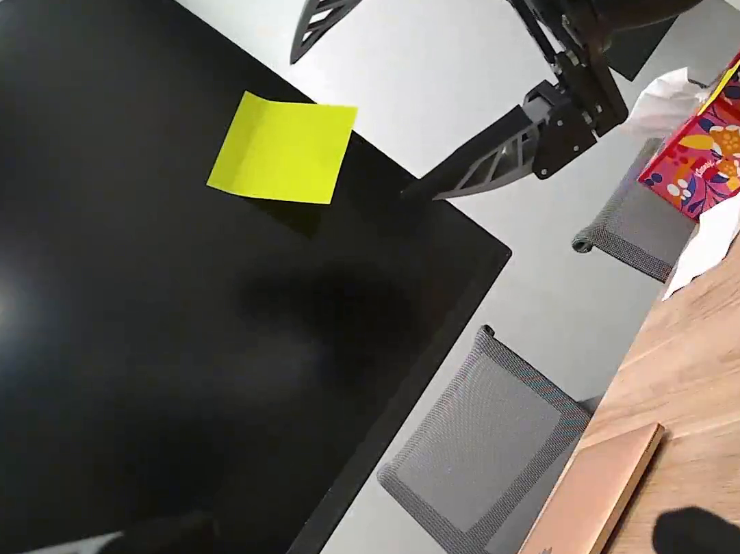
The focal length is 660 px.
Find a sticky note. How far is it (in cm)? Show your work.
Pixel: (283, 146)
Edge pixels: (223, 141), (343, 158)
Size in the image = √((343 − 223)² + (158 − 141)²) = 121 px
Actual size ≈ 7.7 cm
Depth = focal length × actual size / size in the image = 660 × 7.7 / 121 = 42.0 cm
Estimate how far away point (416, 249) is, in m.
0.42
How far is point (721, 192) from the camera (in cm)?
90.1
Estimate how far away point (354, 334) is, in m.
0.38
